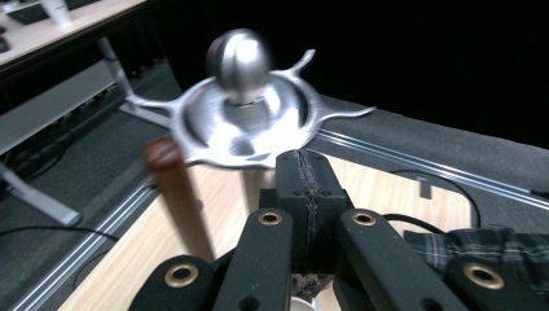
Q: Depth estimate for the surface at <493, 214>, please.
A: The camera is 1236mm from the surface at <493, 214>.
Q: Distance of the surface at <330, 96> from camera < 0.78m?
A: no
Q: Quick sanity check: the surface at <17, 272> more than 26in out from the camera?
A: yes
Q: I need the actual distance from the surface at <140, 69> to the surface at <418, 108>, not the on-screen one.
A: 2053mm or so.
